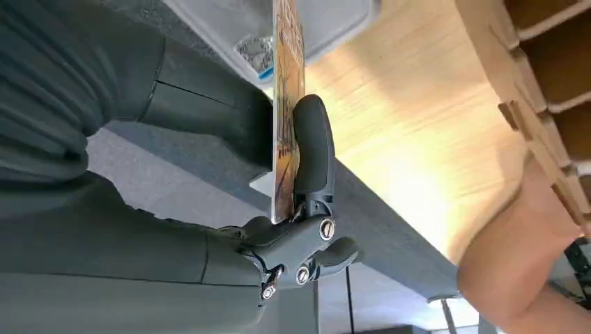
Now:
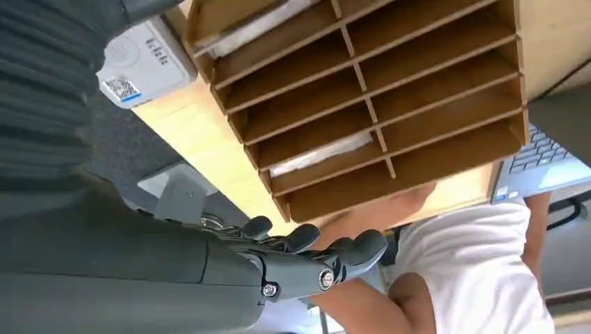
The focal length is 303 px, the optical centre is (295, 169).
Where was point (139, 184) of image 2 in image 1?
[250, 184]
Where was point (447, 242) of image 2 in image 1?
out of view
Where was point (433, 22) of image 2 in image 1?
out of view
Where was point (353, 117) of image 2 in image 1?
out of view
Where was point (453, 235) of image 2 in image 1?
out of view
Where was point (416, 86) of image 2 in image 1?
out of view
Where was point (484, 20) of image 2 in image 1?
out of view
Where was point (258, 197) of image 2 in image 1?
[428, 195]
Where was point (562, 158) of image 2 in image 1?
out of view
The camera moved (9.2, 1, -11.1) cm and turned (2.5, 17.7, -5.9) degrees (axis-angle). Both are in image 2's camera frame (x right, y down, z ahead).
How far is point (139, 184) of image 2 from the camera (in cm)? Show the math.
Same point in image 1: (250, 184)
Lens distortion: small
Without the rotation = (250, 184) rotated by (-2.5, -17.7, 5.9) degrees = (144, 189)
Shift in x = 144 − 139 = 5 px, too small to triangulate
Estimated depth ≈ 146.9 cm
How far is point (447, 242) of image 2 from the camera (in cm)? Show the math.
Same point in image 1: out of view, so can't triangulate
Estimated depth ≈ 68.4 cm
